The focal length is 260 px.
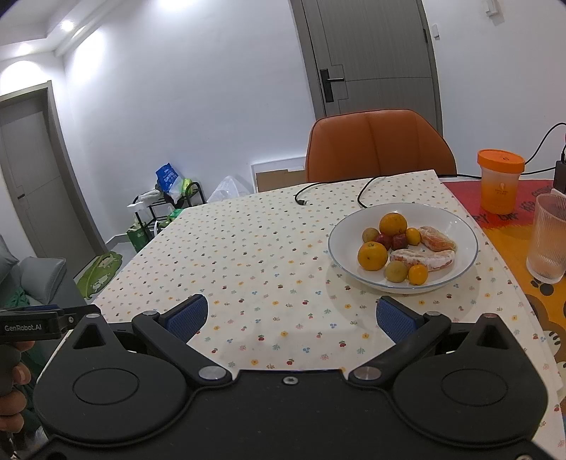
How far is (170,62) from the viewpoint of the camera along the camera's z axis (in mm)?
1548

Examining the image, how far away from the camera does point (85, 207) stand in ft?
7.04

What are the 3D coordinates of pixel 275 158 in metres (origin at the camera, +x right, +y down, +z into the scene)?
(-0.110, -0.546, 1.861)

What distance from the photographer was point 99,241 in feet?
7.58

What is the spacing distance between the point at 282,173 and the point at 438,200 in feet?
4.77

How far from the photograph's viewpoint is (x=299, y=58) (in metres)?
1.47

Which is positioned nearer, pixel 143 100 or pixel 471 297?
pixel 471 297

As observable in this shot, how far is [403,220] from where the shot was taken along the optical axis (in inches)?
14.41

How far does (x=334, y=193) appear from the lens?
0.60m

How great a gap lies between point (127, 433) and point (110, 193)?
2.87 meters

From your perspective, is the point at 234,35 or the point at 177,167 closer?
the point at 234,35

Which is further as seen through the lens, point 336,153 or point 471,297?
point 336,153

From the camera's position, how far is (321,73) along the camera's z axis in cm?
150.2

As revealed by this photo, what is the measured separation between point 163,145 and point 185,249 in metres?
1.80

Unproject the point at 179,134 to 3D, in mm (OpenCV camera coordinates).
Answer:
(-879, -783, 1845)

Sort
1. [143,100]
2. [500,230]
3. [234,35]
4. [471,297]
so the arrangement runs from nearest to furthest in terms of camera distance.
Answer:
[471,297] → [500,230] → [234,35] → [143,100]

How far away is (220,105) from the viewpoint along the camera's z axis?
1.70m

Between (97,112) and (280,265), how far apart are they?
257.4cm

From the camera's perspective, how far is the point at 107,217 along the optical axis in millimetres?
2381

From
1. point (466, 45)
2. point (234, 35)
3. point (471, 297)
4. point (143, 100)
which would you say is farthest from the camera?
point (143, 100)

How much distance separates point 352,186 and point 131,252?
2.43 metres

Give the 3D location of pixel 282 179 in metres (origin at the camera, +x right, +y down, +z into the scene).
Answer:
(-0.060, -0.387, 1.851)

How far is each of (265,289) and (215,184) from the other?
182.7 centimetres
